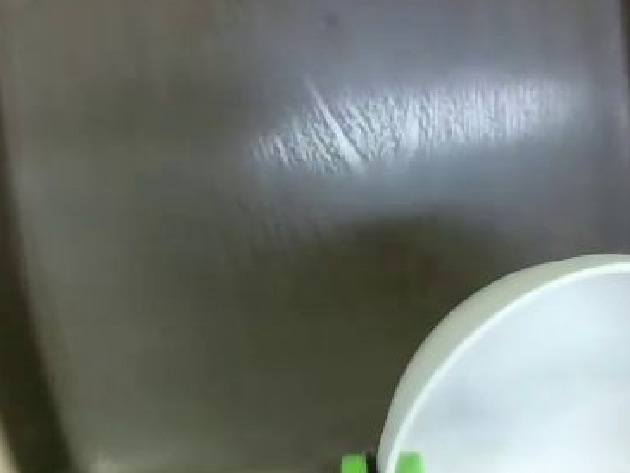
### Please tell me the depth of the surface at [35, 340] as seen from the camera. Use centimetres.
Around 21.4 cm

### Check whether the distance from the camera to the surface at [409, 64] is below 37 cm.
Yes

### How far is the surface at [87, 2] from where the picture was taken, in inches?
Around 7.8 in

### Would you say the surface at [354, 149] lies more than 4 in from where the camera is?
Yes

